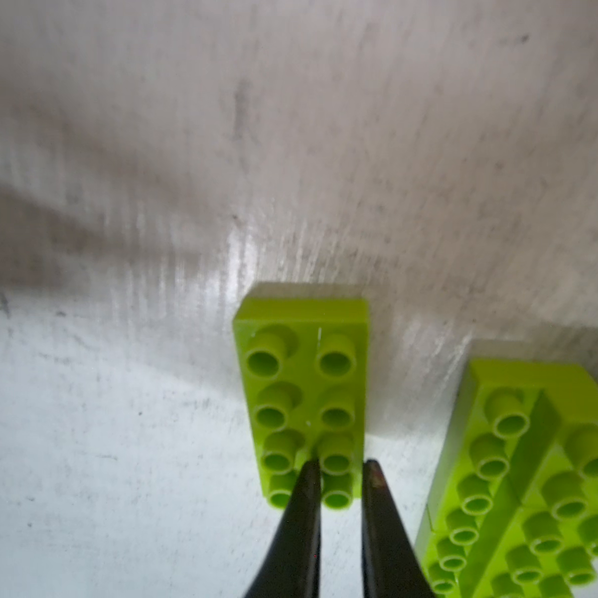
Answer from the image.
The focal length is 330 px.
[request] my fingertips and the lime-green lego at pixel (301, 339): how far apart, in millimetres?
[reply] That's about 45 millimetres.
